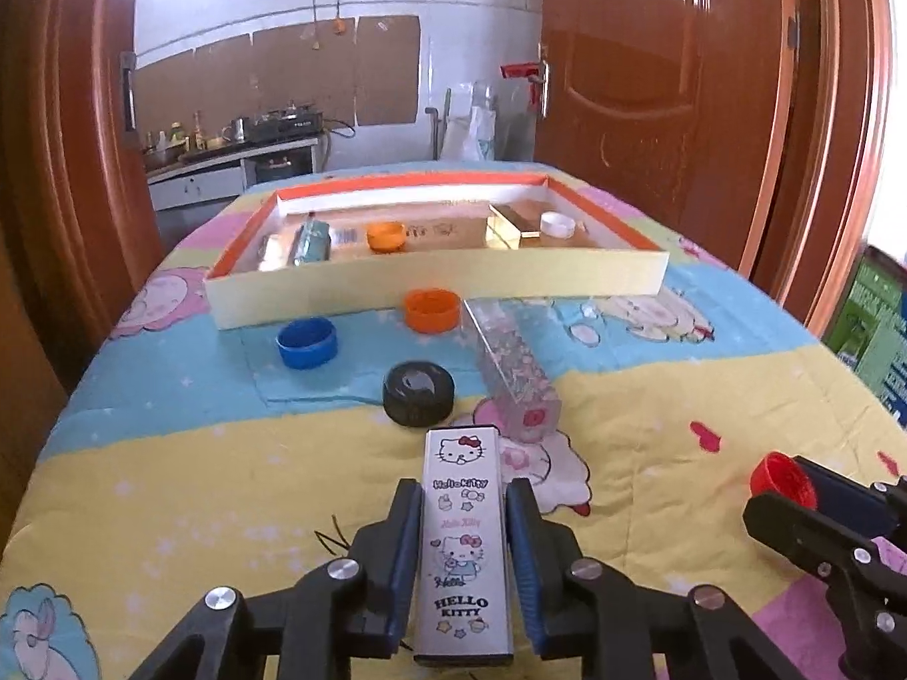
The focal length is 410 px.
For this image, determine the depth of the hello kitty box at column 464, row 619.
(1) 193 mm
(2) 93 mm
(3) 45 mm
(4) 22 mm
(2) 93 mm
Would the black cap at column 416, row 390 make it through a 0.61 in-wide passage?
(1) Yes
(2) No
(2) No
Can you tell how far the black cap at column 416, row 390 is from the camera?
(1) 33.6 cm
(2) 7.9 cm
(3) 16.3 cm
(3) 16.3 cm
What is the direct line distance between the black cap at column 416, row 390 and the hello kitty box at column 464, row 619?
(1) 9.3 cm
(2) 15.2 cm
(1) 9.3 cm
